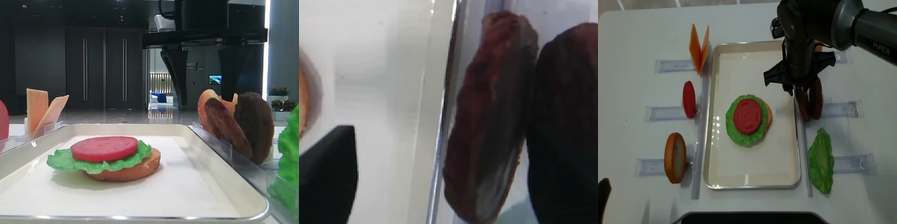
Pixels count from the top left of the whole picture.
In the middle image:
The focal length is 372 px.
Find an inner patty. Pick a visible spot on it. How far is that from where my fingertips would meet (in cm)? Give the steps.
Where the fingertips would meet: at (442, 149), depth ≈ 12.2 cm
Inner patty: at (492, 160), depth ≈ 12.9 cm
Ahead = object depth - fingertip depth = 12.9 - 12.2 = 0.7 cm
Right of the fingertips ≈ 1.7 cm
Down from the fingertips ≈ 0.5 cm
Straight-line distance = √(ahead² + right² + down²) = √(0.7² + 1.7² + 0.5²) = 1.9 cm
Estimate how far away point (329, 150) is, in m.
0.099
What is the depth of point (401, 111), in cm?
20.4
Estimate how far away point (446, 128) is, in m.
0.209
